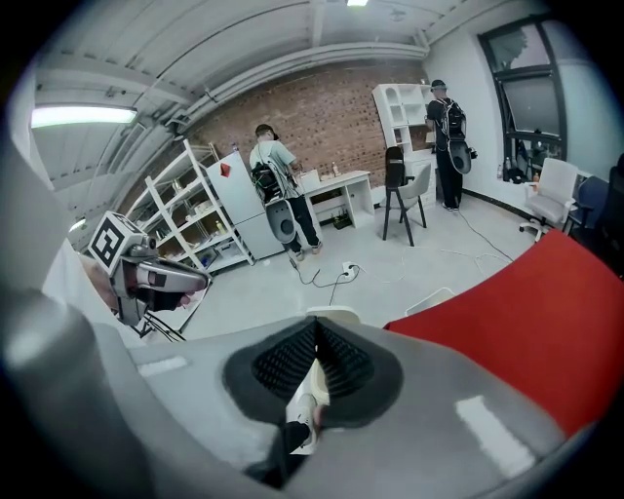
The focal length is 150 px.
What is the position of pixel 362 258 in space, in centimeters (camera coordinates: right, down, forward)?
(51.4, 13.5, 152.6)

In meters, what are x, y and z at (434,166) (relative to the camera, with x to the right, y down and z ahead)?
(1.686, -1.121, 1.577)

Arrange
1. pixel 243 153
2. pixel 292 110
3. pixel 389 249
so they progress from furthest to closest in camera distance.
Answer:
1. pixel 243 153
2. pixel 292 110
3. pixel 389 249

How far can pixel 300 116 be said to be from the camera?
5.835 ft

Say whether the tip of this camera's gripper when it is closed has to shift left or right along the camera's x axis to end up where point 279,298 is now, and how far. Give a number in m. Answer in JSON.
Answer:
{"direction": "left", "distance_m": 0.345}

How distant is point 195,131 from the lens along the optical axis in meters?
1.686

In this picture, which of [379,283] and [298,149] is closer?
[379,283]

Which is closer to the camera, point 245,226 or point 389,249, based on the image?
point 389,249

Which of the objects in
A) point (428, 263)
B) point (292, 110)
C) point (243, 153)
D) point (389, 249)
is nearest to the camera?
point (428, 263)

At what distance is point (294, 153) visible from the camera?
6.725 ft

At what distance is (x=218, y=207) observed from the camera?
1.756m

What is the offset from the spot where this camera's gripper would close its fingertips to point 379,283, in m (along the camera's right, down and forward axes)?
(0.570, 0.265, 1.077)

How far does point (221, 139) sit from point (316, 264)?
244.7 cm

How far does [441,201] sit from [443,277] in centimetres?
172.1

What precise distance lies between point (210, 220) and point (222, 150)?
1.250 meters

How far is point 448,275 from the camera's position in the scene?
0.957 m

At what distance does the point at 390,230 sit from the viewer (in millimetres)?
1772

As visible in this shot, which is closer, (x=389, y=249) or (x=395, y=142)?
(x=389, y=249)

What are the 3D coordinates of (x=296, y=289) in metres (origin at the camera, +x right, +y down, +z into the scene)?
(-0.173, 0.448, 1.463)

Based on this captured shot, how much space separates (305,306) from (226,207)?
162.5 centimetres

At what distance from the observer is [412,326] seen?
174 mm

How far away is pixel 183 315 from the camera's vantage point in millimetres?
1456

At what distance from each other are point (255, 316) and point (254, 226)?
1.185 meters

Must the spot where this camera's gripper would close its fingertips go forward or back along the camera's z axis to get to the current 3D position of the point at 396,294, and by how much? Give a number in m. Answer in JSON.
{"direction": "forward", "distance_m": 0.926}

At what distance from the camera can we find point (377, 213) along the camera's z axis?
7.515 feet

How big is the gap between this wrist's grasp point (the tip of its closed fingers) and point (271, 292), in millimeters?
1571

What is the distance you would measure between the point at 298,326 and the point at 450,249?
5.642ft
